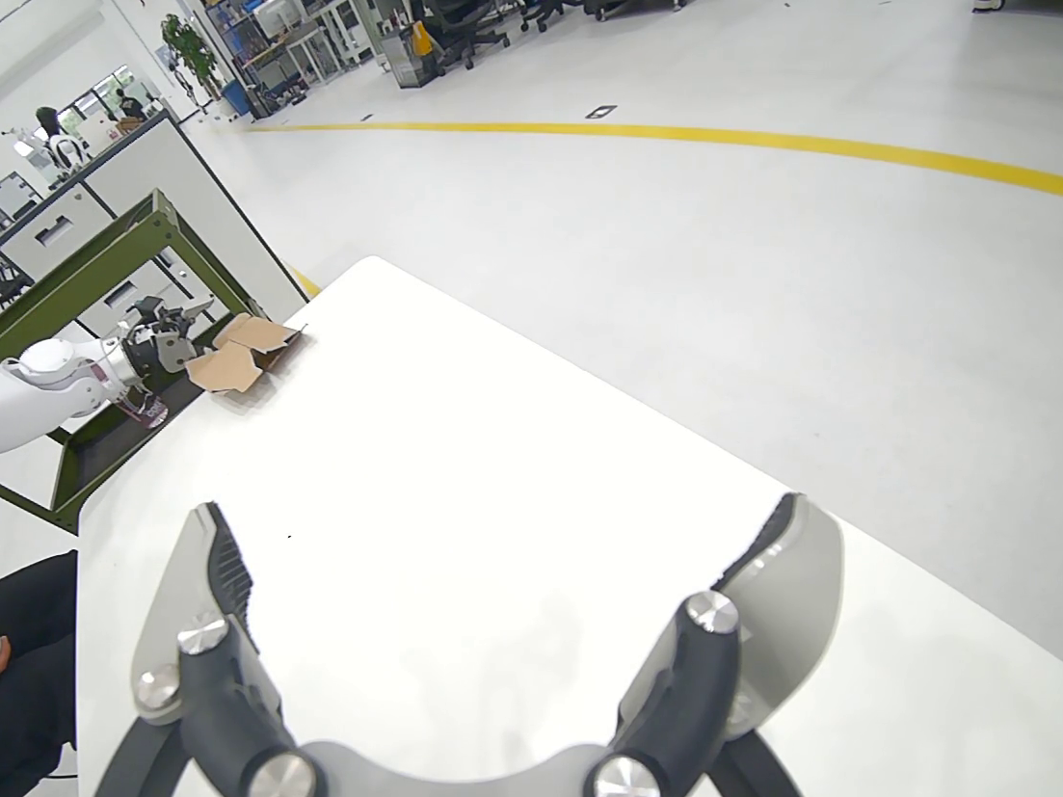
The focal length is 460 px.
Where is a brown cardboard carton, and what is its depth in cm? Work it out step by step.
Pixel: (249, 343)
Endpoints: (204, 388), (272, 322)
Apparent span = √((272 - 204)² + (388 - 322)²) = 95 px
Real span ≈ 13.2 cm
Distance = focal length · real span / apparent span = 460 · 13.2 / 95 = 63.9 cm
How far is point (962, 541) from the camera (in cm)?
70.5
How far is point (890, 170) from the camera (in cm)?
124.7
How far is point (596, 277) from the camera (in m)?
1.46
